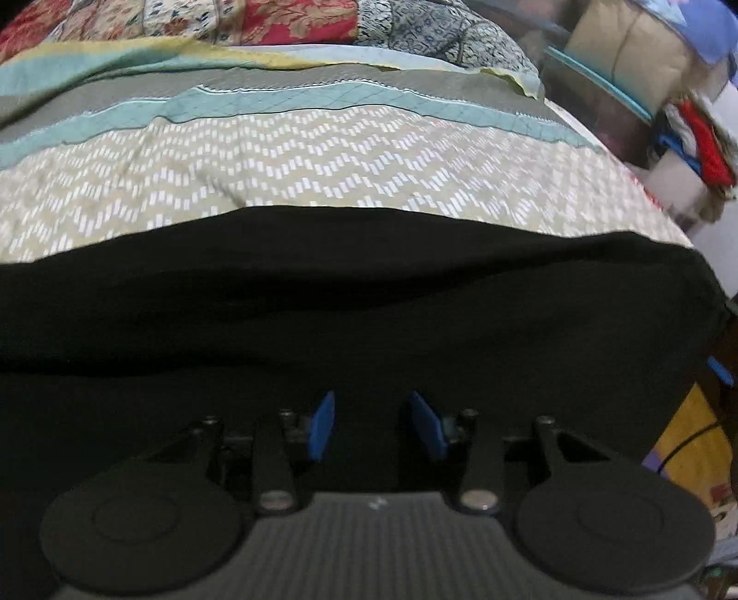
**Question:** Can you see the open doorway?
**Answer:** No

**Question:** Give a pixel on a bed, and its distance along the optical axis in m. It may not be in the frame, in which case answer unknown.
**Answer:** (322,184), 0.252 m

